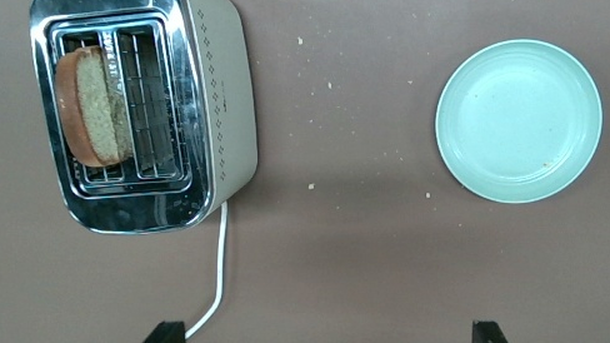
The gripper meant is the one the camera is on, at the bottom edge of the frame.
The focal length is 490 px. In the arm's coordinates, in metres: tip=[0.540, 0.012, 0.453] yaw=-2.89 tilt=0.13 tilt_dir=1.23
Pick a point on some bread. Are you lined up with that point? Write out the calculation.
Bread: pixel (91, 110)
Going straight down, the gripper lands at: (379, 126)
Gap right in the picture: about -0.238 m
Gap up in the picture: about 0.048 m
Picture right, in the arm's axes = (cos(yaw), sin(yaw)) = (cos(-2.89), sin(-2.89)) = (-0.969, -0.249)
Picture up, in the arm's axes = (-sin(yaw), cos(yaw)) = (0.249, -0.969)
Move = gap right * picture right + gap up * picture up = -0.238 * (-0.969, -0.249) + 0.048 * (0.249, -0.969) = (0.243, 0.013) m
Target = tip + move = (0.540, 0.012) + (0.243, 0.013) = (0.783, 0.025) m
Length of the move = sqrt(0.243^2 + 0.013^2) = 0.243 m
Lined up (within 0.02 m)? 0.243 >= 0.02, so no
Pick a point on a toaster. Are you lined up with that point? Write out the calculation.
Toaster: pixel (166, 33)
Going straight down, the gripper lands at: (379, 126)
Gap right in the picture: about -0.181 m
Gap up in the picture: about 0.113 m
Picture right, in the arm's axes = (cos(yaw), sin(yaw)) = (cos(-2.89), sin(-2.89)) = (-0.969, -0.249)
Picture up, in the arm's axes = (-sin(yaw), cos(yaw)) = (0.249, -0.969)
Move = gap right * picture right + gap up * picture up = -0.181 * (-0.969, -0.249) + 0.113 * (0.249, -0.969) = (0.204, -0.064) m
Target = tip + move = (0.540, 0.012) + (0.204, -0.064) = (0.744, -0.052) m
Length of the move = sqrt(0.204^2 + (-0.064)^2) = 0.214 m
Lined up (within 0.02 m)? 0.214 >= 0.02, so no
